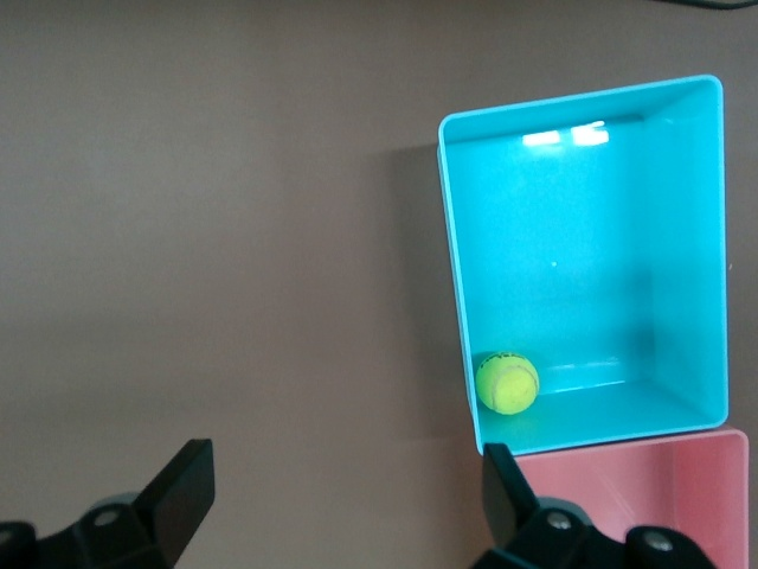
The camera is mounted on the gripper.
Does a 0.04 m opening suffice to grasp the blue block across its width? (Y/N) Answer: I can't see the blue block here.
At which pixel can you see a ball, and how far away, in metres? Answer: (508, 382), 0.471 m
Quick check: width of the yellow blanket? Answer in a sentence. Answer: I can't find the yellow blanket in this picture.
